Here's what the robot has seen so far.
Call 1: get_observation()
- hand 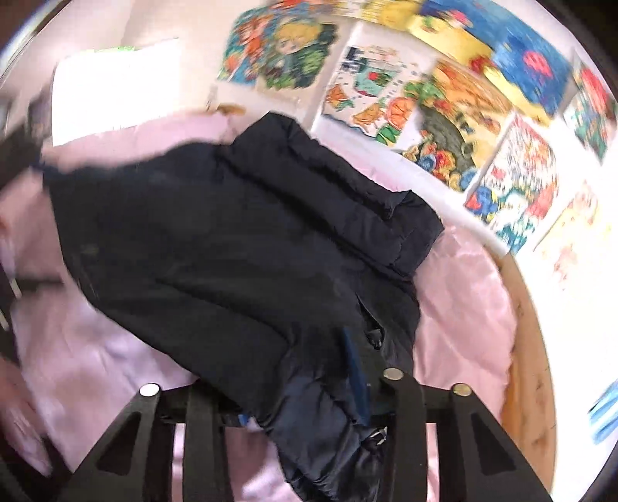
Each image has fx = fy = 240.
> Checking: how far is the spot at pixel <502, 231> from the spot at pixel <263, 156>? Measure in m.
0.730 m.
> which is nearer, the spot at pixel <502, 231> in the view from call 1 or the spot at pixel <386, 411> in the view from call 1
The spot at pixel <386, 411> in the view from call 1.
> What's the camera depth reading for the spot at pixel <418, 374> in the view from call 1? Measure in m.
0.280 m.
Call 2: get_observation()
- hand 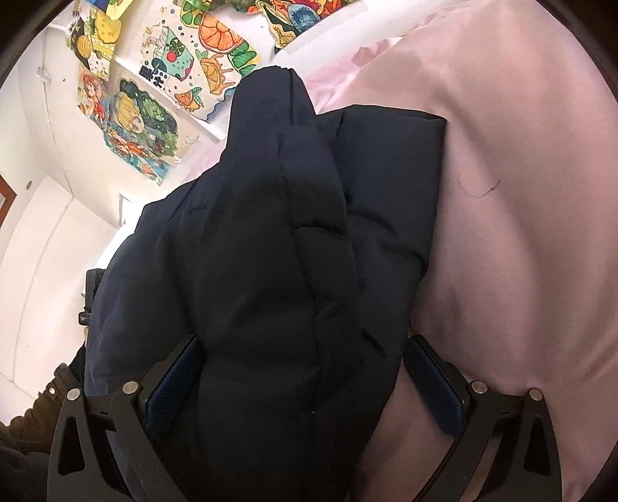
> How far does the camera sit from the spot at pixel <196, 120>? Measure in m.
0.486 m.
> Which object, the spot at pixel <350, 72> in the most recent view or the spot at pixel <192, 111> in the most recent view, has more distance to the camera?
The spot at pixel <192, 111> in the most recent view.
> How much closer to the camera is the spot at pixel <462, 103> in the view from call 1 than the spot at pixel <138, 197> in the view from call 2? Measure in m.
0.646 m.
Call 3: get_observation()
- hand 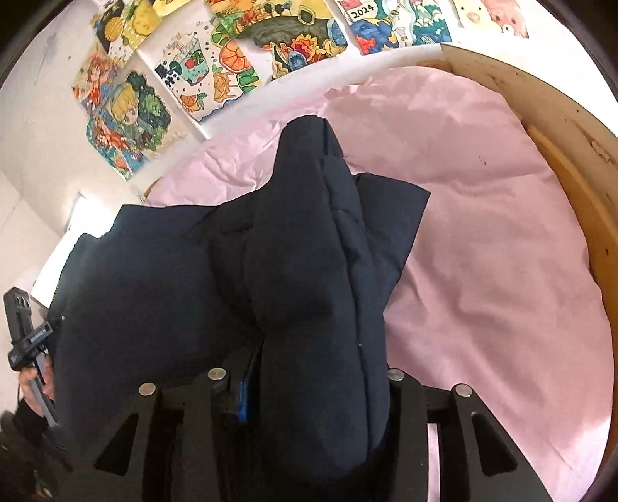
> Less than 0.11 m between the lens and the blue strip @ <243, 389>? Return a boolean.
True
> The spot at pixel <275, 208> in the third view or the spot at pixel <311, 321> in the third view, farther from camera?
The spot at pixel <275, 208> in the third view.
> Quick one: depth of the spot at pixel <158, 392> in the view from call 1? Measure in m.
0.062 m.
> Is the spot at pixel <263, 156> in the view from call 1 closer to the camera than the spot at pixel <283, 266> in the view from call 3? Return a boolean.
False
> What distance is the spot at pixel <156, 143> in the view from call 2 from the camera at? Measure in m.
0.605 m.
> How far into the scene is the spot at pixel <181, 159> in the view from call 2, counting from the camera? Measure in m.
0.663 m.
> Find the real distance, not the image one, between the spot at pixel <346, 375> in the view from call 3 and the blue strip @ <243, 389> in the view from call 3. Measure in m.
0.037 m.
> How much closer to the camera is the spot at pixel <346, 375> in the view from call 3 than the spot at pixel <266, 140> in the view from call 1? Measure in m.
0.391 m.
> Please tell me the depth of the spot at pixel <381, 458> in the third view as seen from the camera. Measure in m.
0.052 m.
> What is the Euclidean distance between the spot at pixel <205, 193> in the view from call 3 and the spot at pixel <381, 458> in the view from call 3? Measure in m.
0.547 m.
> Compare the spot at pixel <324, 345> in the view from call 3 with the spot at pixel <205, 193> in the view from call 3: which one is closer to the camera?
The spot at pixel <324, 345> in the view from call 3.
